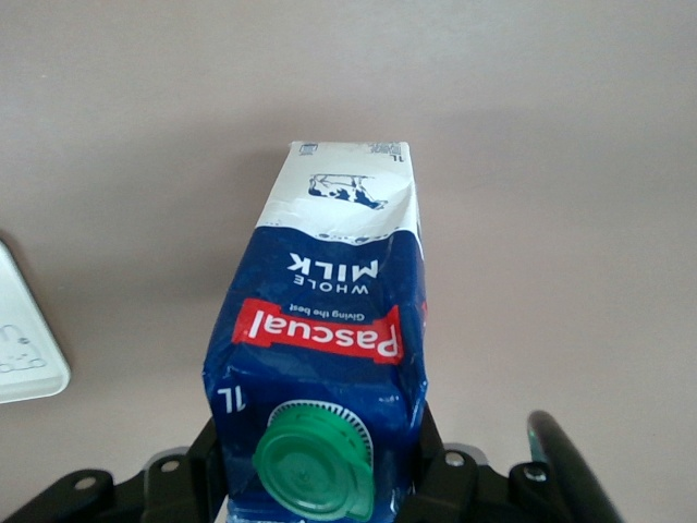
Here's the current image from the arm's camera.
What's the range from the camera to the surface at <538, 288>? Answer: 48.2 cm
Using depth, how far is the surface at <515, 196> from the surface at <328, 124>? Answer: 20.6 cm
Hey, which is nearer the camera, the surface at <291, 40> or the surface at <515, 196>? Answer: the surface at <291, 40>
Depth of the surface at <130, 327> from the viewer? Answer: 49.2 cm
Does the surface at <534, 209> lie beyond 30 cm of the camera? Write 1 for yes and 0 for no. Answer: 1
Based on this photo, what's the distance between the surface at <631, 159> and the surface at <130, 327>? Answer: 57.8 cm
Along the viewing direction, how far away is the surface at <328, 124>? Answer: 40.6 cm
